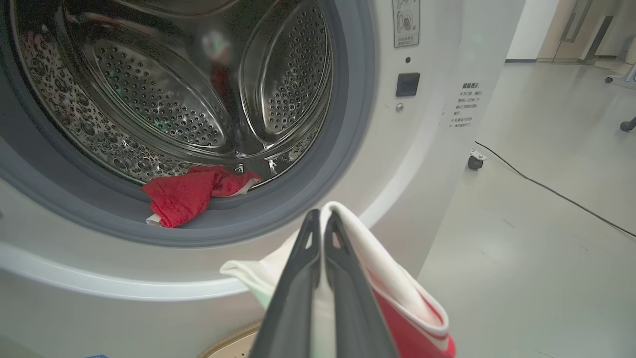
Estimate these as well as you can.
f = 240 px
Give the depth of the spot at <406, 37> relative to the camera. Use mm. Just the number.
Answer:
206
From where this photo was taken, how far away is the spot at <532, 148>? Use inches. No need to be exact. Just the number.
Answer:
42
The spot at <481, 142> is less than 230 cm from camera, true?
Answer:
Yes.
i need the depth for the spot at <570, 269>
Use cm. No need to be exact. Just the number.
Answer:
59
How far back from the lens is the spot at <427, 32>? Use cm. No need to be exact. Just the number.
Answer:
20
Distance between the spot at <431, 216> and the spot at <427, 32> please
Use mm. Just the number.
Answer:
232
